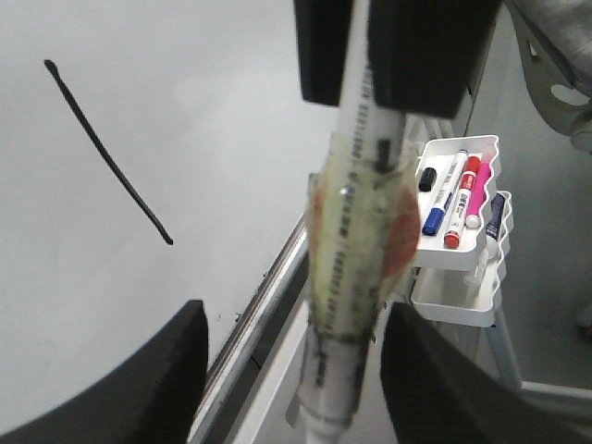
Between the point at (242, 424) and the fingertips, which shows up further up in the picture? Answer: the fingertips
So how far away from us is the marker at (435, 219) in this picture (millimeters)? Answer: 474 millimeters
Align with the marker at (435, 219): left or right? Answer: right
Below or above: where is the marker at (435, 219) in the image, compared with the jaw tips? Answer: above
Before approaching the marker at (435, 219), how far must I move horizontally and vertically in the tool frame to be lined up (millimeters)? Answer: right: 149 millimeters and down: 110 millimeters
